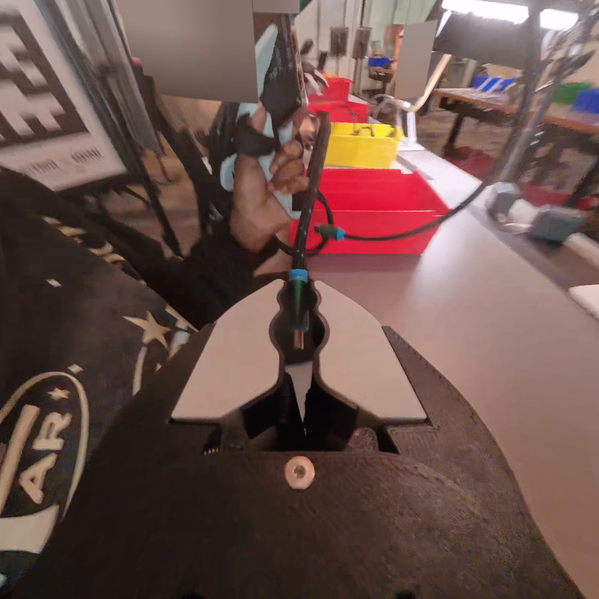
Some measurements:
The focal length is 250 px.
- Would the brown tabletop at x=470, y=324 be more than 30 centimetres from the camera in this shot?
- Yep.
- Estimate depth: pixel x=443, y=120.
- About 434.3 centimetres from the camera.
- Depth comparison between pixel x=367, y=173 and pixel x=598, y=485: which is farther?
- Pixel x=367, y=173, it's more distant.
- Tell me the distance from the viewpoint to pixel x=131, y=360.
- I'd estimate 24.8 centimetres.
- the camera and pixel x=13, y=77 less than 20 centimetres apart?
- Nope.
